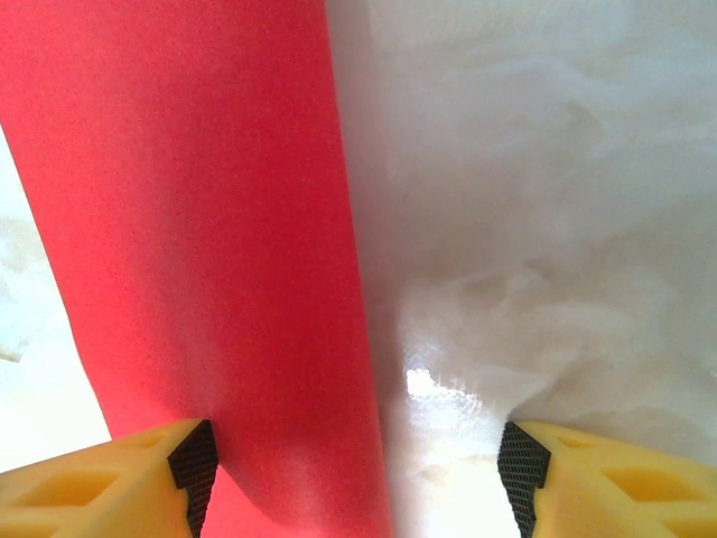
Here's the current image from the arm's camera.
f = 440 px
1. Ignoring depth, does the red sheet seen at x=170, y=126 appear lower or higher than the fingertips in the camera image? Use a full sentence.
In the camera image, the red sheet seen at x=170, y=126 appears higher than the fingertips.
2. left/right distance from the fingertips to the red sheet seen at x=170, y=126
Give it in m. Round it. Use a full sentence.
To be in line with the red sheet seen at x=170, y=126, the fingertips should slide 0.04 m to the left.
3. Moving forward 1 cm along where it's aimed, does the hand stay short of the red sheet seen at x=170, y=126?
yes
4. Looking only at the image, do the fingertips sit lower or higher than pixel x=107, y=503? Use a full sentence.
The fingertips are higher in the image.
